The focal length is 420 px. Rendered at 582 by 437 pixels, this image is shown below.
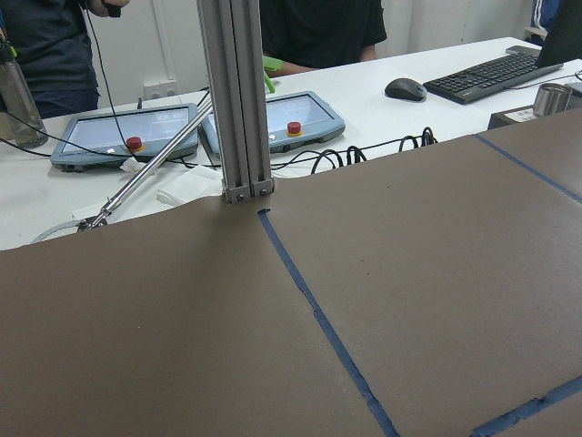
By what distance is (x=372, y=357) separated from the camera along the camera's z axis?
0.384 m

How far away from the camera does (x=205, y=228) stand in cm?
54.0

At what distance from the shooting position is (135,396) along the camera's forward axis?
36.2 cm

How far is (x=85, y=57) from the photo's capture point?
1.256 m

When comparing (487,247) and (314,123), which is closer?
(487,247)

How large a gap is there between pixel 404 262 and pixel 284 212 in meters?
0.170

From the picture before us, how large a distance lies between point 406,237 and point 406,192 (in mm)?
97

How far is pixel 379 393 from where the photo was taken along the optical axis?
35.6 cm

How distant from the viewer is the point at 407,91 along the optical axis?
1.077m

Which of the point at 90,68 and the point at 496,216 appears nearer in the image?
the point at 496,216

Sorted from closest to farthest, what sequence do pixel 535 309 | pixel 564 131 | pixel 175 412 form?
pixel 175 412 < pixel 535 309 < pixel 564 131

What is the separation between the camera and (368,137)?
93.1 cm

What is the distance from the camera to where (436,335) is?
40.1 centimetres

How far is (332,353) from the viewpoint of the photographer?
388mm

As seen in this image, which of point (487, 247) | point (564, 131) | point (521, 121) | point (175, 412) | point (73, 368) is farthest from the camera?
point (521, 121)

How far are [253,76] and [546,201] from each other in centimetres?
41.5

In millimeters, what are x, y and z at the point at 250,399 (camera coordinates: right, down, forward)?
(-35, 150, 357)

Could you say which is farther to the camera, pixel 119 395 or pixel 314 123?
pixel 314 123

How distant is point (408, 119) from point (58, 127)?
2.732 feet

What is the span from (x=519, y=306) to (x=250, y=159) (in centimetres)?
34.9

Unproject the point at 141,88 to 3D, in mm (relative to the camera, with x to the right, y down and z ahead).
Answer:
(-798, -703, 2249)

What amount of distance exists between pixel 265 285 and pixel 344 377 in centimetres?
13.4

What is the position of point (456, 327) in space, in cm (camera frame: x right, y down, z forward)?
(15.9, 10.2, 40.7)
